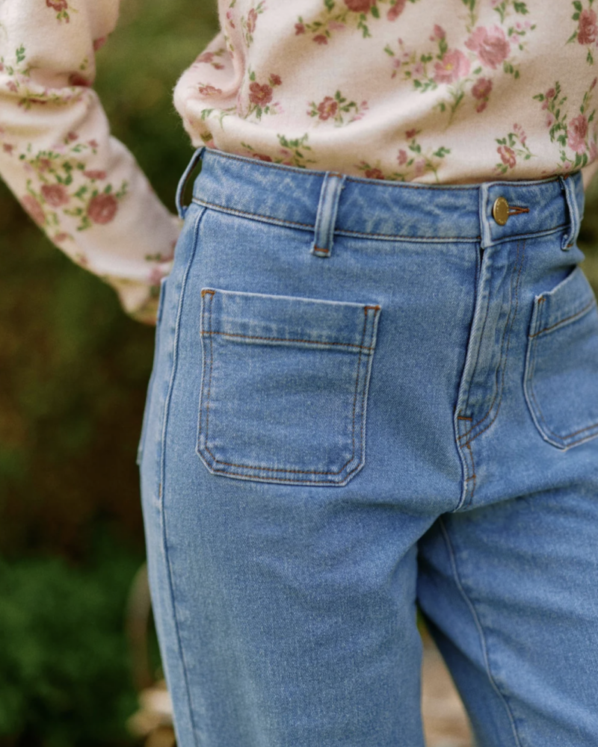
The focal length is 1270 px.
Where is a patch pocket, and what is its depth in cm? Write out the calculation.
Position in the image: (284, 386)
Edge pixels: (278, 296), (290, 483)
Apparent size = √((290 - 278)² + (483 - 296)²) = 187 px
Actual size ≈ 12.7 cm
Distance = focal length · actual size / apparent size = 1270 · 12.7 / 187 = 86.3 cm
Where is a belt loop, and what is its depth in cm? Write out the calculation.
Position in the image: (327, 213)
Edge pixels: (319, 256), (334, 171)
Apparent size = √((334 - 319)² + (256 - 171)²) = 86 px
Actual size ≈ 5.8 cm
Distance = focal length · actual size / apparent size = 1270 · 5.8 / 86 = 85.7 cm
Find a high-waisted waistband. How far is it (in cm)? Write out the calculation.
Position in the image: (386, 202)
Edge pixels: (180, 187), (581, 217)
Apparent size = √((581 - 180)² + (217 - 187)²) = 402 px
Actual size ≈ 27.1 cm
Distance = focal length · actual size / apparent size = 1270 · 27.1 / 402 = 85.6 cm
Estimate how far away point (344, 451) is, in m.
0.865
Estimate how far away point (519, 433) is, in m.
0.911
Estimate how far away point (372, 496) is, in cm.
86.8
